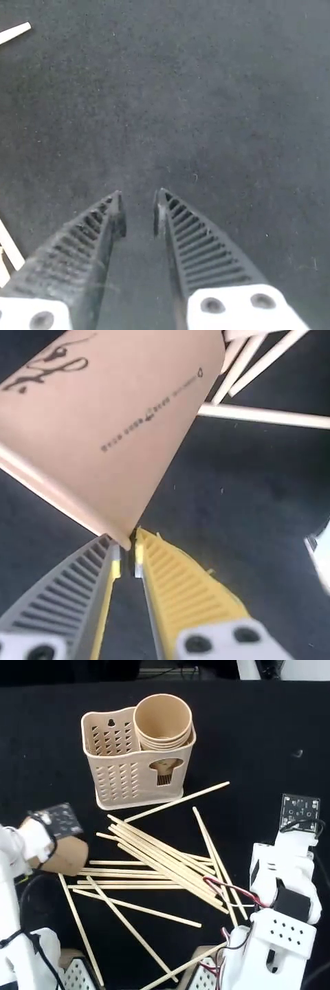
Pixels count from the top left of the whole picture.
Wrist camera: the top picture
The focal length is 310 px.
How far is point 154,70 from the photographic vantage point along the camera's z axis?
0.213m

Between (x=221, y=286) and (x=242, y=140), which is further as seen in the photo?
(x=242, y=140)

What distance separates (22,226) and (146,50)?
139 millimetres

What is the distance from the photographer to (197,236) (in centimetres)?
10.5

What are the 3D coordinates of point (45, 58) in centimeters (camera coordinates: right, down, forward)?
(-7.8, -7.0, 20.1)

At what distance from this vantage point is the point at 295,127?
0.223 m

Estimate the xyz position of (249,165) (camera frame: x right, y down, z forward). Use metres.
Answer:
(0.056, 0.001, 0.211)

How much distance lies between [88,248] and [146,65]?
0.148 meters

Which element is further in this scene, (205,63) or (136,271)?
(205,63)

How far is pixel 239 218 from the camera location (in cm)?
20.1

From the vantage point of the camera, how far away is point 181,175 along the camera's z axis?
20.1 centimetres

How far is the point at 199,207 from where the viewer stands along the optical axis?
0.650 feet

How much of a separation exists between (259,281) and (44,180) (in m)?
0.140

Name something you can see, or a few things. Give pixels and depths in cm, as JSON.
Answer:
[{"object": "black table cover", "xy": [244, 103], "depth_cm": 22.0}]

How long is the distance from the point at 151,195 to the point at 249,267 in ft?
0.356

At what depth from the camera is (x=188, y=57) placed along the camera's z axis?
220 mm

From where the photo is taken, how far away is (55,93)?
197 millimetres

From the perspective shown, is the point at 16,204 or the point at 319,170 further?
the point at 319,170
